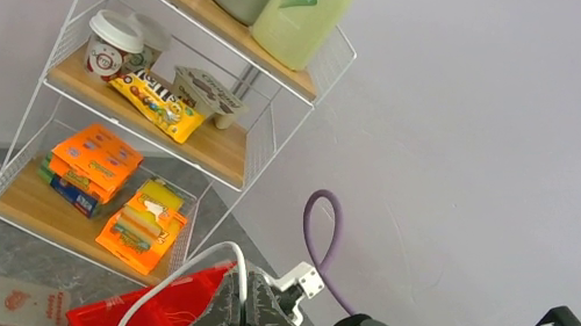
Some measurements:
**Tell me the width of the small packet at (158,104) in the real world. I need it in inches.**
roughly 1.9 inches

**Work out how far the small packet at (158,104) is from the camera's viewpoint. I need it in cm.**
Estimated at 61.3 centimetres.

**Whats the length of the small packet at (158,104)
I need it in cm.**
Roughly 11.6 centimetres at its longest.

